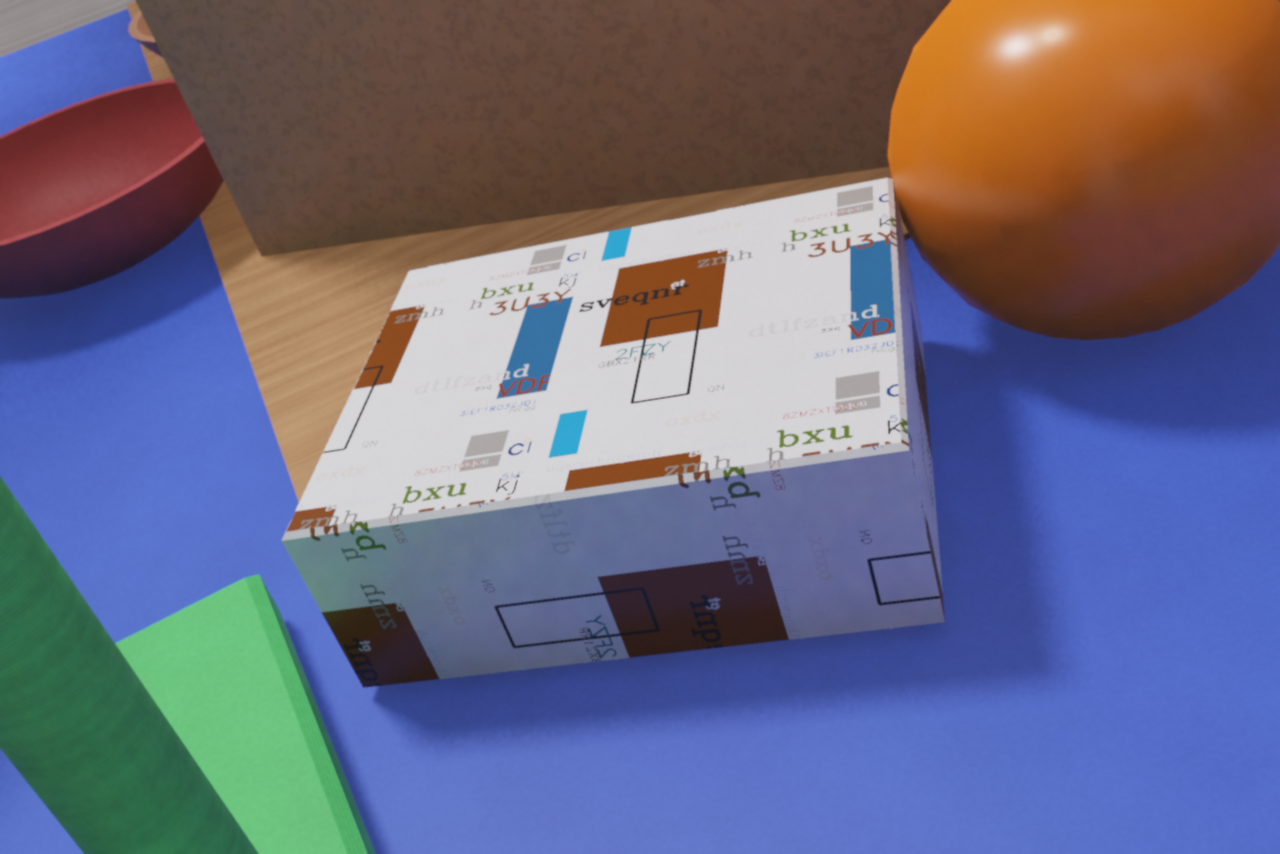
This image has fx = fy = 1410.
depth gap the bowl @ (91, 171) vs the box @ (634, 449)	22.5 centimetres.
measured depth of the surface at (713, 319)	21.0 centimetres.
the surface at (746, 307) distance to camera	21.0 centimetres.
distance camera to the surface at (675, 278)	22.3 centimetres.
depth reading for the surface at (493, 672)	20.7 centimetres.
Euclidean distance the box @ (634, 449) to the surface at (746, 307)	3.4 centimetres.
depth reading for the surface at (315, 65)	31.8 centimetres.
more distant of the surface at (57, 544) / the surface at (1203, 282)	The surface at (57, 544).
